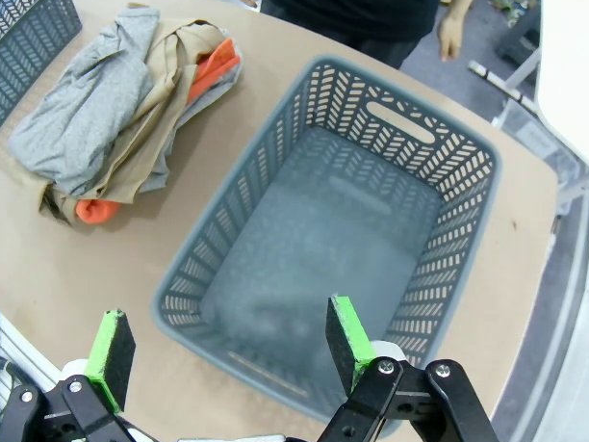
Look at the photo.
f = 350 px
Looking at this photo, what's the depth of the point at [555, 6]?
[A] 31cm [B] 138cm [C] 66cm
[C] 66cm
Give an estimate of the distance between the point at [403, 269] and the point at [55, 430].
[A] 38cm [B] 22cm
[A] 38cm
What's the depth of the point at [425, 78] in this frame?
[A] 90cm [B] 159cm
[B] 159cm
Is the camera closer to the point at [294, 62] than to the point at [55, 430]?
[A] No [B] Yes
[A] No
